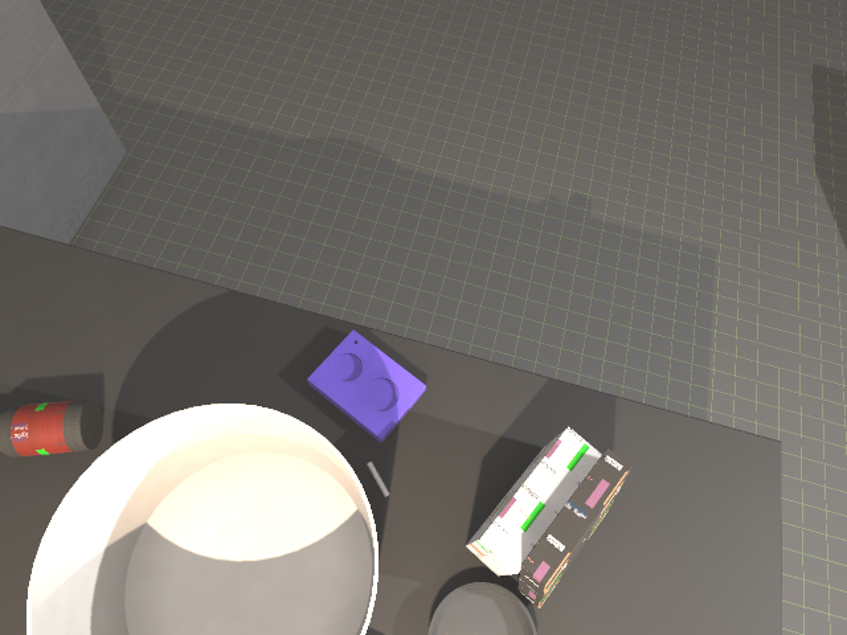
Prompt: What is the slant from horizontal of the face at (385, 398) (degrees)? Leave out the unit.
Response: 1

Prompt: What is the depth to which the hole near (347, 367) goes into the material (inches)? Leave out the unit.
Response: 0.2

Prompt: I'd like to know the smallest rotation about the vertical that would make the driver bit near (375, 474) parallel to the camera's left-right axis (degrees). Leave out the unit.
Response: 59

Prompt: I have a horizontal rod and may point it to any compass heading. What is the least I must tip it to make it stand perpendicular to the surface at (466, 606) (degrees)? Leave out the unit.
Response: 90

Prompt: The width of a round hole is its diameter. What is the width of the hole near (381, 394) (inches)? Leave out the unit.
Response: 1.4

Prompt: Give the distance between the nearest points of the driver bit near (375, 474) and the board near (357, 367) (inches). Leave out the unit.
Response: 0.8

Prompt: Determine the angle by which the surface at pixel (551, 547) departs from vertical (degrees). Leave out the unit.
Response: 76

